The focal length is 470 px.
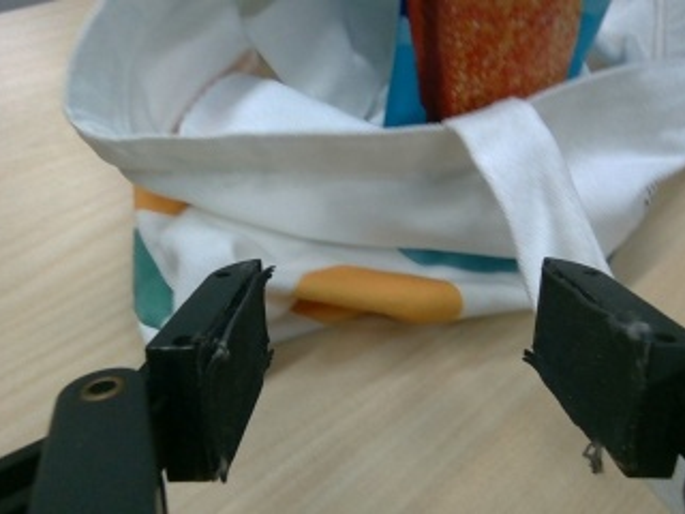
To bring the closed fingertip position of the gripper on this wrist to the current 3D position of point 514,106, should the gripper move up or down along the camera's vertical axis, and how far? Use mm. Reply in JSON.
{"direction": "up", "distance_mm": 54}

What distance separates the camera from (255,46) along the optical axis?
8.00 inches

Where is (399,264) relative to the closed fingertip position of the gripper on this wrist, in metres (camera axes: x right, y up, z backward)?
(0.005, 0.005, -0.054)

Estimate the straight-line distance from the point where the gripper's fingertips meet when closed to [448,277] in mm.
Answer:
54

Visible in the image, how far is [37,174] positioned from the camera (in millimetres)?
233

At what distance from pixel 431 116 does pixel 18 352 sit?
0.578 ft

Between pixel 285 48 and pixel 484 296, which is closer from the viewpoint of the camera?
pixel 484 296

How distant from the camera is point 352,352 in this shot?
0.171 meters

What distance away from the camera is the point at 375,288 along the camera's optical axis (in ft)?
0.500

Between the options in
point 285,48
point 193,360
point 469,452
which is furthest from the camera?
point 285,48

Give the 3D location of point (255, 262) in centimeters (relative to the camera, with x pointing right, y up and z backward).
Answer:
(-1.8, -0.1, -9.7)

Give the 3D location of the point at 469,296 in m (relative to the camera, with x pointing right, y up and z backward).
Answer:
(0.044, -0.014, -0.157)

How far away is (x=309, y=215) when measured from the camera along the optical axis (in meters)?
0.167

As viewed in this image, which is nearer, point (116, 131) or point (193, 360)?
point (193, 360)

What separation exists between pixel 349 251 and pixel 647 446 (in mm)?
115

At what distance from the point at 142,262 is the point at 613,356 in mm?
159

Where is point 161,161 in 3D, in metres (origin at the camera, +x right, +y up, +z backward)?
(-0.060, 0.032, -0.159)

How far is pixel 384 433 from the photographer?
15.2 cm

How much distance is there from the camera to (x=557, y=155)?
133 mm

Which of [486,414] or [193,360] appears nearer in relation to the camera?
[193,360]

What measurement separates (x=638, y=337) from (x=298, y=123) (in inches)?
5.68

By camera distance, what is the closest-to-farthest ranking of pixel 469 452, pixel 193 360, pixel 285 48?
pixel 193 360
pixel 469 452
pixel 285 48

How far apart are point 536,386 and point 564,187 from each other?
7.3 cm

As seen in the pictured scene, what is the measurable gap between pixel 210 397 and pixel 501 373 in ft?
0.408

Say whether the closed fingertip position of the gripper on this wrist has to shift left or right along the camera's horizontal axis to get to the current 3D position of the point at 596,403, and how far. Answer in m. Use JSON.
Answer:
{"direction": "right", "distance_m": 0.028}

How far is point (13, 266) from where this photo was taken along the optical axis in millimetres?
197

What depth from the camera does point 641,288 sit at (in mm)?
189
